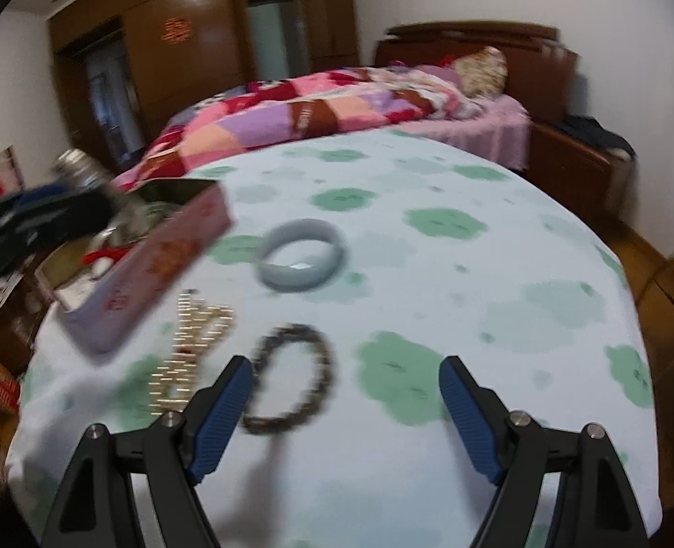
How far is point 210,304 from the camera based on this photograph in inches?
7.96

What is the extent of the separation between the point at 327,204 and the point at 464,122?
1143mm

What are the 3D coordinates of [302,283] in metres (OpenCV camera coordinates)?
(-0.025, 0.007, 0.205)

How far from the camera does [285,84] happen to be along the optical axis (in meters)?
1.11

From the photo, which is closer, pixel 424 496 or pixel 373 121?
pixel 424 496

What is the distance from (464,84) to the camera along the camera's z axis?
1255 mm

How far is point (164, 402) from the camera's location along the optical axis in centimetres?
14.2

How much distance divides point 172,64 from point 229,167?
311.5cm

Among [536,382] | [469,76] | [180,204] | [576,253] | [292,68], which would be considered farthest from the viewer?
[292,68]

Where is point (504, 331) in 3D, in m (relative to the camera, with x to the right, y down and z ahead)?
(0.098, 0.033, 0.148)

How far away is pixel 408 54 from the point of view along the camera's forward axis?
186.4cm

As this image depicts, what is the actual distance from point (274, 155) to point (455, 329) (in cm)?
37.1

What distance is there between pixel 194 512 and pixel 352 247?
0.21m

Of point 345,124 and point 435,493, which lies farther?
point 345,124

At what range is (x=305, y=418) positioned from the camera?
0.429ft

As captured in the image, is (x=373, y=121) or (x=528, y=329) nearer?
(x=528, y=329)

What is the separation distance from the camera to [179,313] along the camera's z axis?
198 mm

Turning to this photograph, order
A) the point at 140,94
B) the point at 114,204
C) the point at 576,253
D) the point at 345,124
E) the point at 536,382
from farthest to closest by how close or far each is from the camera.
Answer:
the point at 140,94, the point at 345,124, the point at 576,253, the point at 536,382, the point at 114,204

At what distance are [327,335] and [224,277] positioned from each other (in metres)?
0.11

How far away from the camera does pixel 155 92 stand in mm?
2235

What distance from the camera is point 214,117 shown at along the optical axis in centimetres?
99.0

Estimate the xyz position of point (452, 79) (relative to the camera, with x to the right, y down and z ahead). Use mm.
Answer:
(629, -1077, 1255)

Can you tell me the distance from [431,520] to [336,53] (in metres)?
3.77
